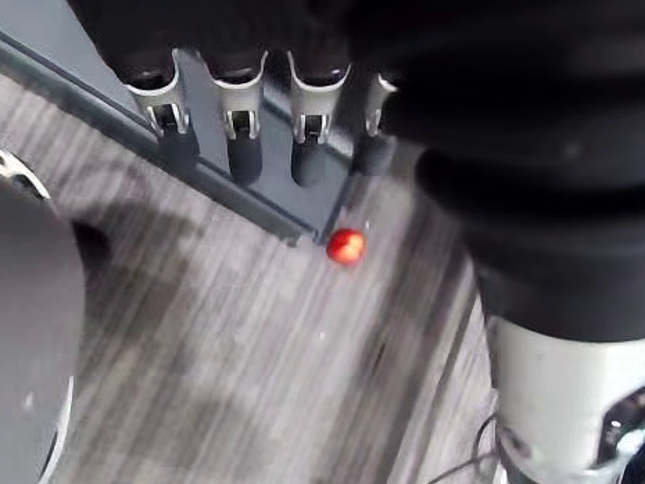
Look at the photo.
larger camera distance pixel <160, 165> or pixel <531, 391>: pixel <160, 165>
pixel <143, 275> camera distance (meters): 0.578
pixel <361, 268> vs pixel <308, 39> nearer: pixel <308, 39>
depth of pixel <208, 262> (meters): 0.624
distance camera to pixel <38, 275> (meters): 0.115
